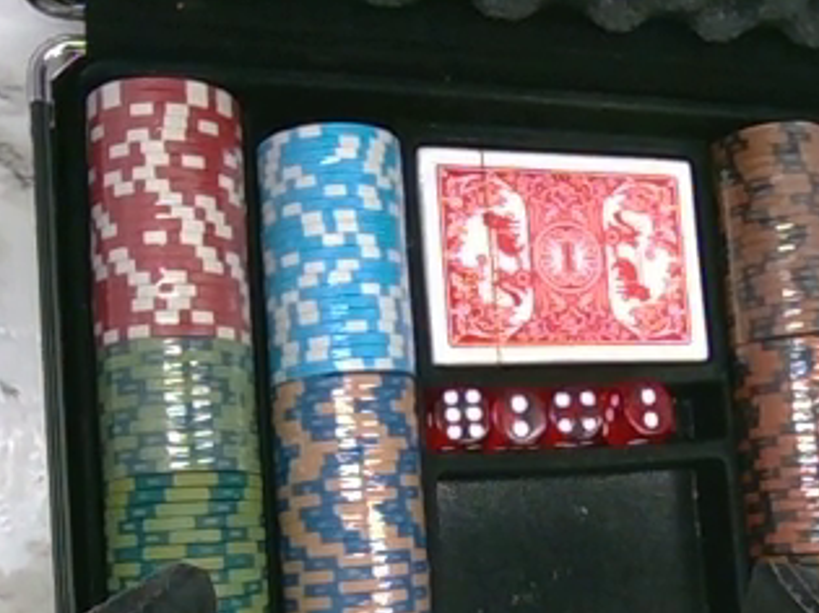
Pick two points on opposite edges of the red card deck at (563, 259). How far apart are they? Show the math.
Actual size ≈ 6.5 cm
Edges: (562, 155), (565, 362)
Size in pixels = √((565 − 562)² + (362 − 155)²) = 207 px
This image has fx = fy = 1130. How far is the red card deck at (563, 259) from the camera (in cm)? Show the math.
Depth = focal length × actual size ÷ size in pixels = 1130 × 6.5 ÷ 207 = 35.5 cm
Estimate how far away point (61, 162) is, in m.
0.29
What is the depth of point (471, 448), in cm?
32.7
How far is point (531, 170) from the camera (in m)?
0.34
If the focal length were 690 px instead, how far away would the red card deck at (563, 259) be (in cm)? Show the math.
Depth = focal length × actual size ÷ size in pixels = 690 × 6.5 ÷ 207 = 21.7 cm
